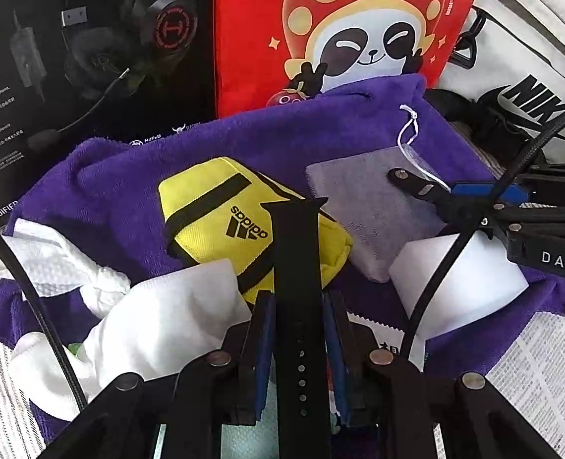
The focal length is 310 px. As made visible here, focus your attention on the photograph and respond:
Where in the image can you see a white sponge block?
(467,280)

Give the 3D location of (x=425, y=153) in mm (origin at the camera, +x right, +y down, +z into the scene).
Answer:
(119, -63, 228)

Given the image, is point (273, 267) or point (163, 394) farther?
point (273, 267)

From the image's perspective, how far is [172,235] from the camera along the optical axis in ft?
0.481

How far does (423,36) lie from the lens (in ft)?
0.650

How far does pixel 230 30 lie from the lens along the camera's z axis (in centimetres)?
15.0

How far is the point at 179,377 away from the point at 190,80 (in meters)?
0.171

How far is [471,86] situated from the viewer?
0.808 ft

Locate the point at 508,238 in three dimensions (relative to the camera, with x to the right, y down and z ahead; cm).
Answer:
(10.9, 0.5, 11.8)

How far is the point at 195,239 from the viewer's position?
14.7cm

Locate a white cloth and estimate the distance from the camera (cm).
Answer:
[164,324], 9.5 cm

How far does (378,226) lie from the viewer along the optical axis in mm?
188

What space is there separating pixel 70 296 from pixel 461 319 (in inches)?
8.72

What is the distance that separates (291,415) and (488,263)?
13.8 cm

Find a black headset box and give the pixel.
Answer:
(55, 27)

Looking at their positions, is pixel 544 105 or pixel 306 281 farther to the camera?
pixel 544 105

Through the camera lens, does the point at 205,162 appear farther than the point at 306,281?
Yes

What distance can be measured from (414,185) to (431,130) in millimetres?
60

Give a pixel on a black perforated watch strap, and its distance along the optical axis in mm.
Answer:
[301,290], 125 mm

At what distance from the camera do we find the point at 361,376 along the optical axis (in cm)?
7.2

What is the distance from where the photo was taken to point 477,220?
149mm
